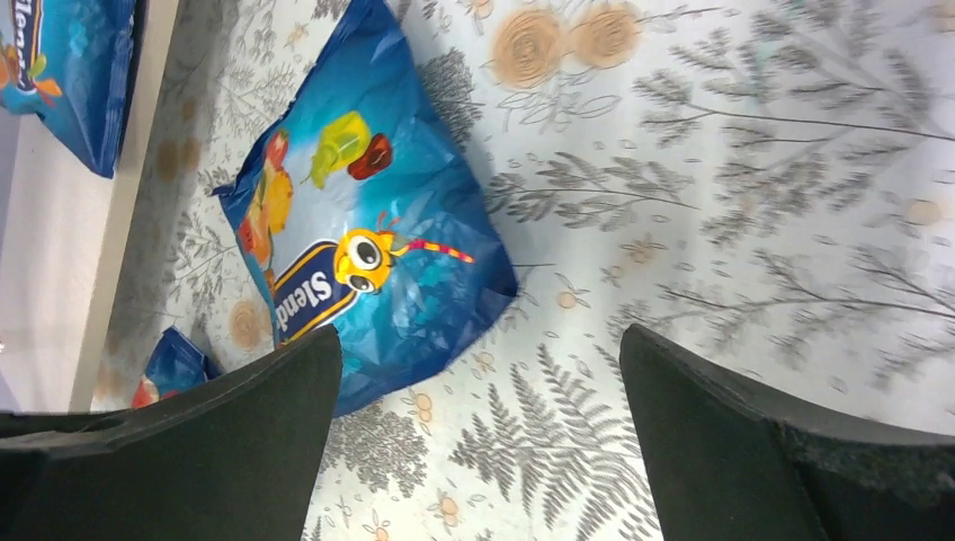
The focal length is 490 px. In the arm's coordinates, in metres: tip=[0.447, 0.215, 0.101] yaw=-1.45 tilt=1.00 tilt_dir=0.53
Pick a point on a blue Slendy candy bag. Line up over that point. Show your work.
Blue Slendy candy bag: at (353, 202)
Spot straight below the gripper: (588, 315)
Offset right in the image: about -0.108 m
Offset up in the image: about 0.056 m
Image right, in the arm's axes = (cos(yaw), sin(yaw)) = (cos(-1.45), sin(-1.45)) = (0.121, -0.993)
Image up, in the arm's axes = (-sin(yaw), cos(yaw)) = (0.993, 0.121)
Move = offset right * image right + offset up * image up = -0.108 * (0.121, -0.993) + 0.056 * (0.993, 0.121) = (0.043, 0.114) m
New position = tip + move = (0.447, 0.215) + (0.043, 0.114) = (0.490, 0.329) m
Length of the move = sqrt(0.043^2 + 0.114^2) = 0.122 m
Lined up to begin with (within 0.02 m)? 0.122 >= 0.02, so no
